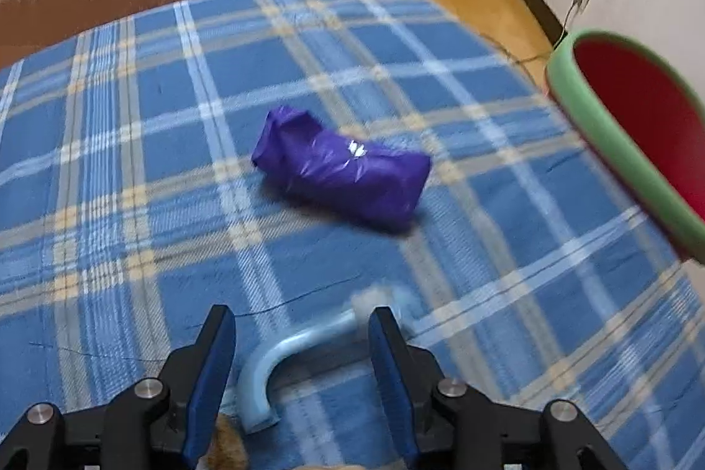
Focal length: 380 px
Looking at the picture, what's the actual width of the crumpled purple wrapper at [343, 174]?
3.3 centimeters.
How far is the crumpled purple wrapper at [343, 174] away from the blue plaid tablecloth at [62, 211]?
13.8 centimeters.
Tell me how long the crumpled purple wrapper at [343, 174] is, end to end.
7.3 centimeters.
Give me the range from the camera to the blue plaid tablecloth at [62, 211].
16.3 centimeters.
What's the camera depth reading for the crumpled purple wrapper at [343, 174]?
15.4 centimeters.
